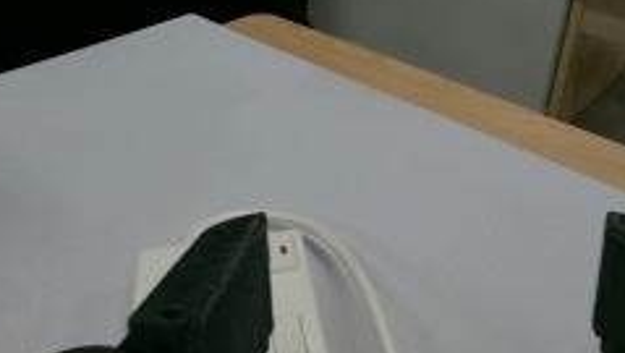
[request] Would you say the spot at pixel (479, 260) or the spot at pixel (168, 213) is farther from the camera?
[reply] The spot at pixel (168, 213).
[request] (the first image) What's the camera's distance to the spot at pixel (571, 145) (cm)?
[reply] Roughly 45.6cm.
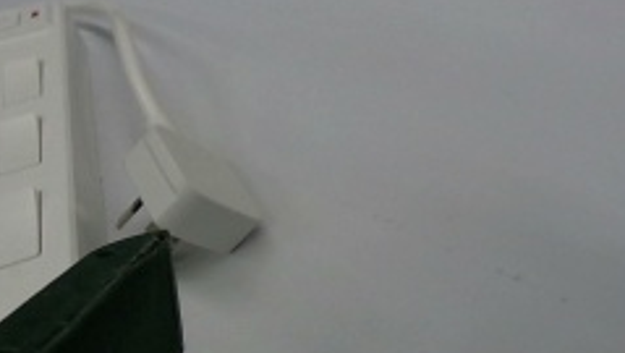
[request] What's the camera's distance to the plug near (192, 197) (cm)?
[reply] Roughly 16.6cm.
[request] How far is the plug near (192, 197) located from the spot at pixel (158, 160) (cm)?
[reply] Roughly 1.8cm.
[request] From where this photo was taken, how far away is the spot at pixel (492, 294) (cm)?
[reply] Roughly 16.1cm.
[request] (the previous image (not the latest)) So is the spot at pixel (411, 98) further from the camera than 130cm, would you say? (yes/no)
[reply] No.
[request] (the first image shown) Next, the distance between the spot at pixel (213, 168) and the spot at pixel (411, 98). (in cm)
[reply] Roughly 21.2cm.
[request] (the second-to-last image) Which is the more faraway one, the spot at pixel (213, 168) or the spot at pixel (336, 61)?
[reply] The spot at pixel (336, 61).
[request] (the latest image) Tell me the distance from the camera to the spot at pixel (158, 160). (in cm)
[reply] Roughly 17.5cm.
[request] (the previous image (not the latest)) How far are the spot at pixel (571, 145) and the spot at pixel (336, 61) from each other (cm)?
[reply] Roughly 25.4cm.
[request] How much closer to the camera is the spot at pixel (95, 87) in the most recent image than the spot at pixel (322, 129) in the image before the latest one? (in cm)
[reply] 16.4cm.
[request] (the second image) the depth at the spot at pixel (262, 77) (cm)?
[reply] Roughly 26.8cm.
